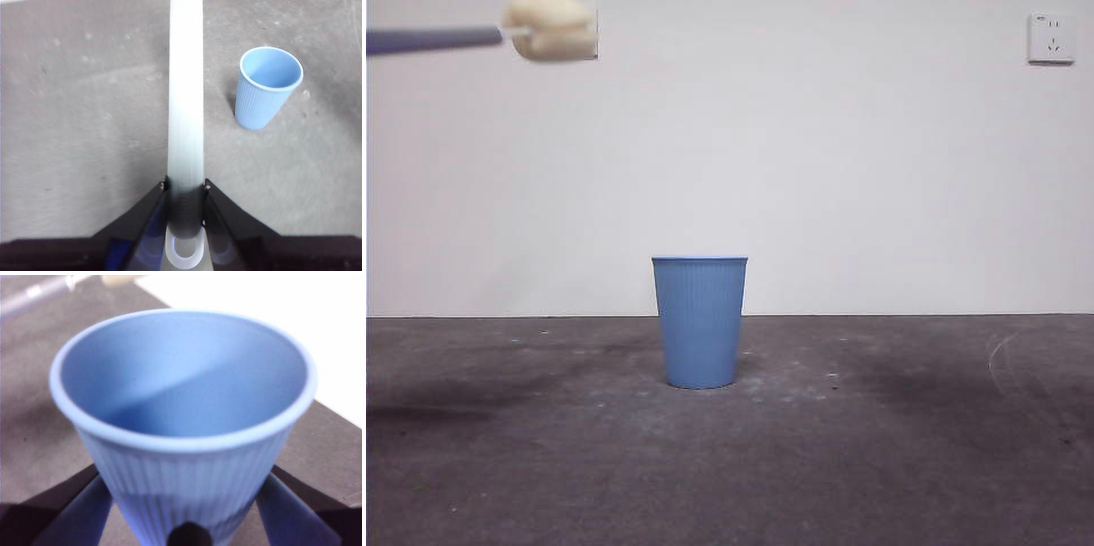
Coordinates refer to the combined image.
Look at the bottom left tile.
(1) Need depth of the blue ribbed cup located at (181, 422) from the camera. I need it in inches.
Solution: 5.1 in.
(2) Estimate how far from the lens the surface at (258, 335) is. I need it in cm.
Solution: 9.6 cm.
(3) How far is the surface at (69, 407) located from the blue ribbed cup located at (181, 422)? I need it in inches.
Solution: 2.9 in.
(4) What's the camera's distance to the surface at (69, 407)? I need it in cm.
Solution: 6.1 cm.
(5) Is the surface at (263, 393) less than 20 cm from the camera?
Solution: Yes.
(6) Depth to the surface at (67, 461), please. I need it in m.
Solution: 0.422 m.
